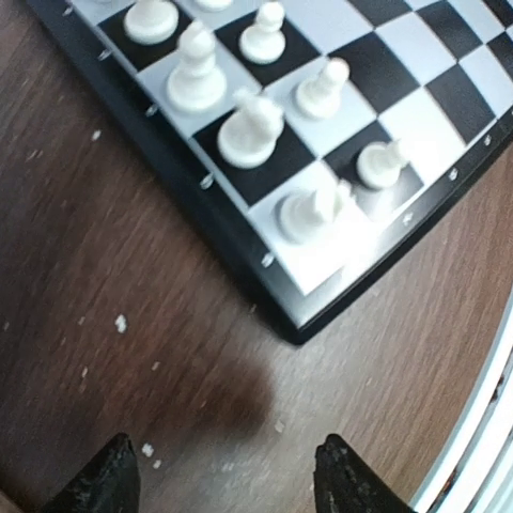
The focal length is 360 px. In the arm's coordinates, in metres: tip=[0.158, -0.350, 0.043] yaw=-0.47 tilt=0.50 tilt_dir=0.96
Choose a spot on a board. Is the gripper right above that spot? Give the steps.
Board: pixel (452, 75)
Spot straight below the gripper: (219, 415)
Offset right in the image ≈ 0.101 m
Offset up in the image ≈ 0.141 m
Image right, in the arm's axes = (cos(yaw), sin(yaw)) = (cos(-0.47), sin(-0.47)) = (0.892, -0.453)
Image up, in the arm's axes = (-sin(yaw), cos(yaw)) = (0.453, 0.892)
Move = offset right × image right + offset up × image up = 0.101 × (0.892, -0.453) + 0.141 × (0.453, 0.892) = (0.154, 0.080) m
Goal = tip + move = (0.158, -0.350) + (0.154, 0.080) = (0.312, -0.270) m
Length of the move = √(0.154² + 0.080²) = 0.174 m
Lined up (within 0.02 m)? 0.174 ≥ 0.02, so no
